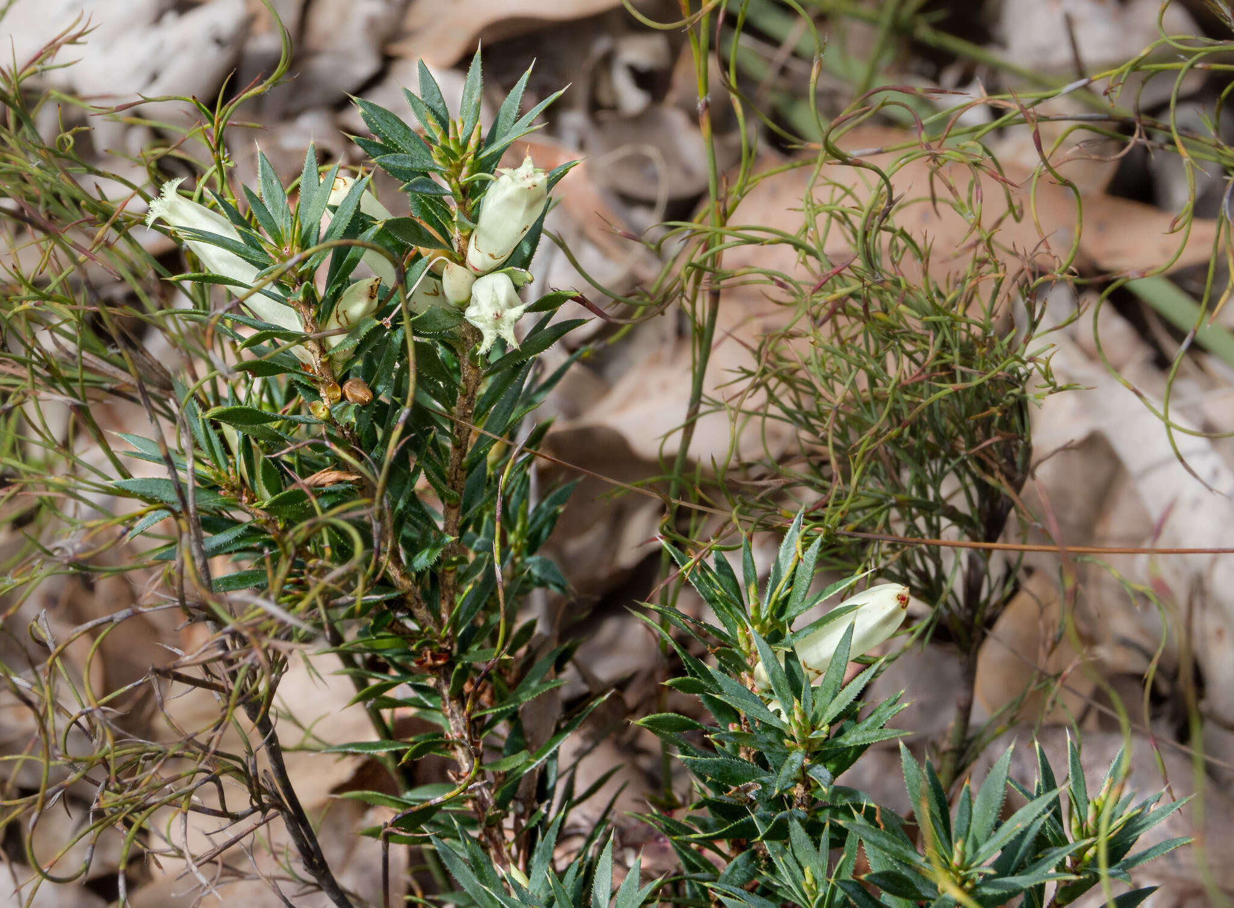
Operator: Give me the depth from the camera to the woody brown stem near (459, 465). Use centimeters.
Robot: The woody brown stem near (459, 465) has a depth from the camera of 14.4 centimeters.
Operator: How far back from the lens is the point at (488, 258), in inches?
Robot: The point at (488, 258) sits 5.0 inches from the camera.
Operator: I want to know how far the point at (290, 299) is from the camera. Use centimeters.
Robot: In camera coordinates, the point at (290, 299) has a depth of 12.8 centimeters.
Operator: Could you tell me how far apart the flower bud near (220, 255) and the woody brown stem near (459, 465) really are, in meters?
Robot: Going straight from the flower bud near (220, 255) to the woody brown stem near (459, 465) covers 0.036 meters.
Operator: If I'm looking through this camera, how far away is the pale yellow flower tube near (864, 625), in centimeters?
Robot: The range from the camera to the pale yellow flower tube near (864, 625) is 13.5 centimeters.
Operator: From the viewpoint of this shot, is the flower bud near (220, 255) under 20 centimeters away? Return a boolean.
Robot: True
